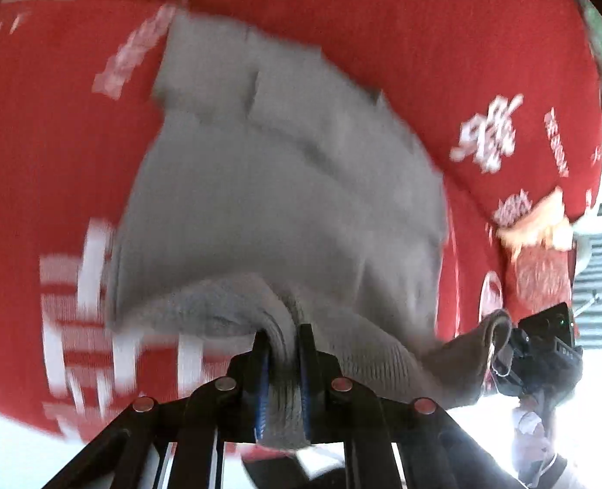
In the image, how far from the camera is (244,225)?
0.701ft

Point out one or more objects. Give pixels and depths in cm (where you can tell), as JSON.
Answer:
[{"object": "grey knitted garment", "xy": [282, 193], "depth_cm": 23.6}, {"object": "orange patterned cloth", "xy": [538, 228]}, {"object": "red cloth", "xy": [22, 150]}]

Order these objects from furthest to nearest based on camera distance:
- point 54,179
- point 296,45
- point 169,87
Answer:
1. point 296,45
2. point 169,87
3. point 54,179

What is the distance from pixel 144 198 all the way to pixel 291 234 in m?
0.128

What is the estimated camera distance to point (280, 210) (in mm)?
231

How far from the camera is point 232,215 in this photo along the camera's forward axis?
0.211 metres

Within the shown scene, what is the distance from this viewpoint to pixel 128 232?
16.9 cm

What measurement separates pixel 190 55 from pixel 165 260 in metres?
0.222

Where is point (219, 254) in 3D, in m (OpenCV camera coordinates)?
(-0.063, 0.008, 0.198)

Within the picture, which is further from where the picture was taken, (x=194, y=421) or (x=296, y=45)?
(x=296, y=45)

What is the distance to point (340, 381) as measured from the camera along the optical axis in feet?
0.265

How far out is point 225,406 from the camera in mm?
71

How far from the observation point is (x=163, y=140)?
0.196 m

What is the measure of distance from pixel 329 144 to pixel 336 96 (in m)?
0.087

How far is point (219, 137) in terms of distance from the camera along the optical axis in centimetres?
21.9

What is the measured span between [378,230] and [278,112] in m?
0.166

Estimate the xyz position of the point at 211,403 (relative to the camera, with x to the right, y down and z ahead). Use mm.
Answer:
(-27, 49, 67)

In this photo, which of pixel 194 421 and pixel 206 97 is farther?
pixel 206 97
